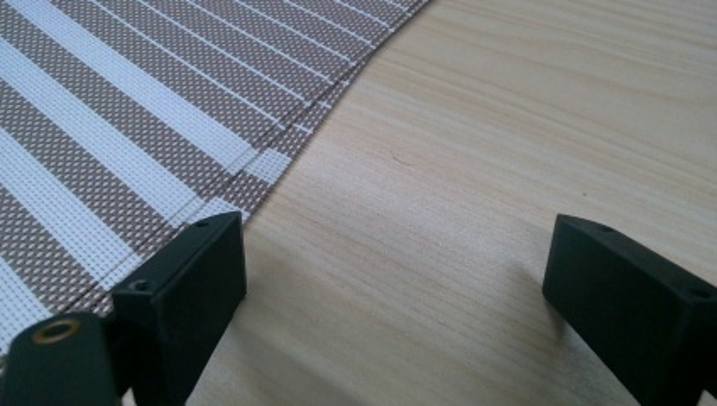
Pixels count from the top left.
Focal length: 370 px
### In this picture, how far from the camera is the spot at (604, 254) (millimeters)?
71

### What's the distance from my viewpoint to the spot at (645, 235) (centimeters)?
11.2

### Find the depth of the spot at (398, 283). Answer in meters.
0.104

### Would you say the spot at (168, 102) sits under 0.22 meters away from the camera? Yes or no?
yes

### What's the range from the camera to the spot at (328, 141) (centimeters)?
12.7

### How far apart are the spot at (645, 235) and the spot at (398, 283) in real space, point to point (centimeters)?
7.8

